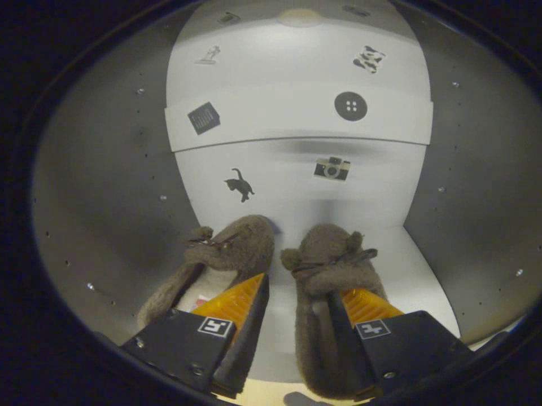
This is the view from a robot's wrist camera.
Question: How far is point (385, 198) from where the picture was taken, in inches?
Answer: That's 9.4 in.

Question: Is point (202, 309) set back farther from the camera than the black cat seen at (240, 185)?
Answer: no

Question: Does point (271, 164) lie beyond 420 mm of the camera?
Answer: no

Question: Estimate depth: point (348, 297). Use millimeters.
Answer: About 100 mm from the camera.

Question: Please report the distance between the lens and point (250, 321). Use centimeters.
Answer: That's 8.0 cm.

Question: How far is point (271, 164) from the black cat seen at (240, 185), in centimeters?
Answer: Estimated: 5.7 cm.

